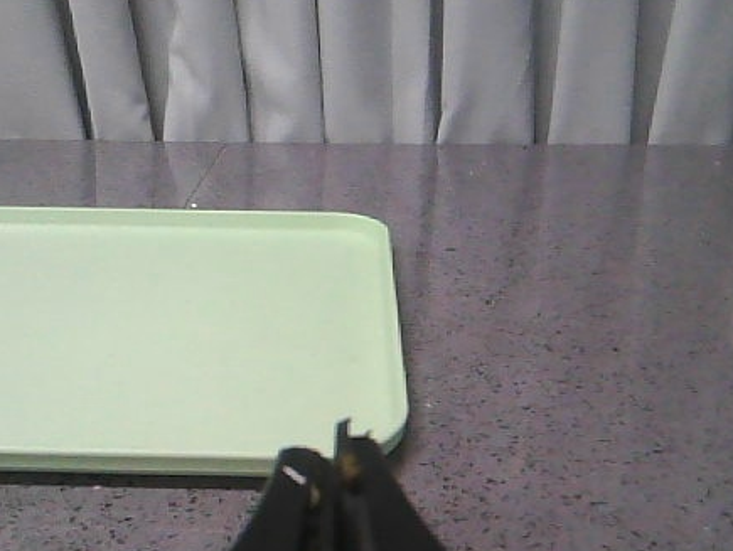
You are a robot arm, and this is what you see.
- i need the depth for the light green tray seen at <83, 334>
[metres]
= 0.370
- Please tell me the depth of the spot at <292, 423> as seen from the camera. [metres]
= 0.310
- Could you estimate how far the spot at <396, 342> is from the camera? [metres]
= 0.353
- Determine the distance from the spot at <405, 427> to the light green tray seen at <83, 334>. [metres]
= 0.164
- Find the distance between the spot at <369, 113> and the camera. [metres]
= 0.743
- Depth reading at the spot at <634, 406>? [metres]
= 0.331
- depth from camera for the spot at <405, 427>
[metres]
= 0.291
